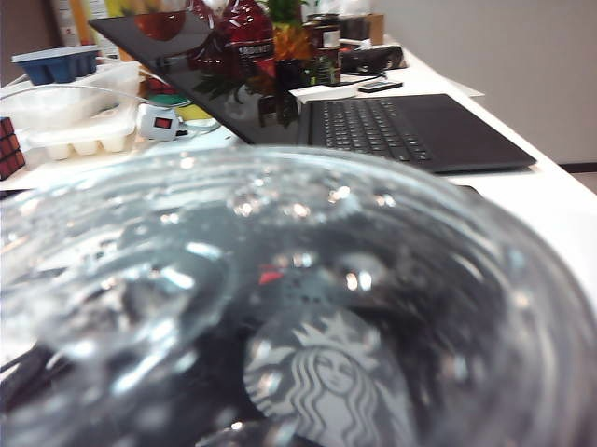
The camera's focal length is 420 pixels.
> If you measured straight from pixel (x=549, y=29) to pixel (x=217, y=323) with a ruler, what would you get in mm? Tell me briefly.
~1871mm
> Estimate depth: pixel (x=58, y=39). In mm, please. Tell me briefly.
708mm from the camera.
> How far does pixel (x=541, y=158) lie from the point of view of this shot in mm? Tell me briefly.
Around 410mm.
